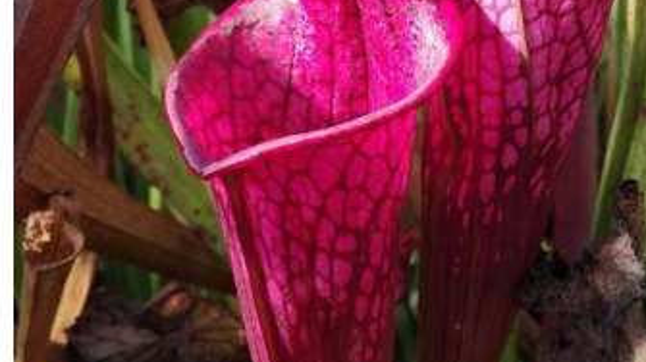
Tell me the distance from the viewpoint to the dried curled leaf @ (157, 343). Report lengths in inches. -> 15.6in
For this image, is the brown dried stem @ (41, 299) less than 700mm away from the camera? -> yep
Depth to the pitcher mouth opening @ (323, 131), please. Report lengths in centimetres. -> 26.6cm
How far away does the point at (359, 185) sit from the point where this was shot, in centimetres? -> 28.1cm
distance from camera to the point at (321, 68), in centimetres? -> 29.0cm
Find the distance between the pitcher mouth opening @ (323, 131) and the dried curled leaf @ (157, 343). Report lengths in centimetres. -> 14.5cm
